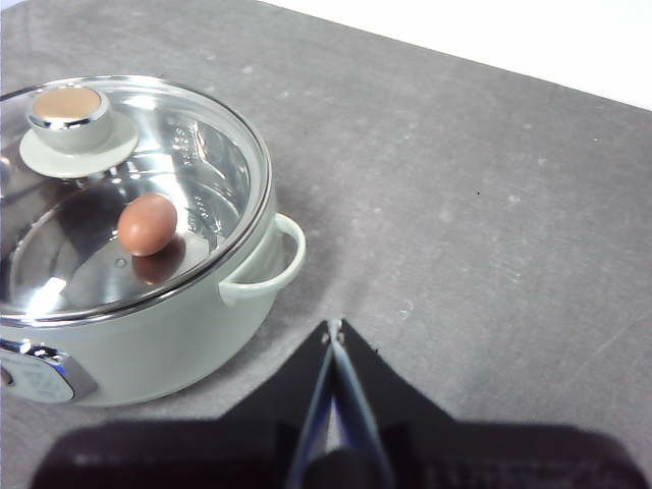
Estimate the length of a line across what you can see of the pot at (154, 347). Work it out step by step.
Real span ≈ 24.9 cm
Edges: (153, 77), (153, 398)
Span in the image = 398 − 77 = 321 px
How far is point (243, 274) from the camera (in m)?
0.302
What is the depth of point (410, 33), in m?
0.733
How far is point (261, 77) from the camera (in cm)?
65.4
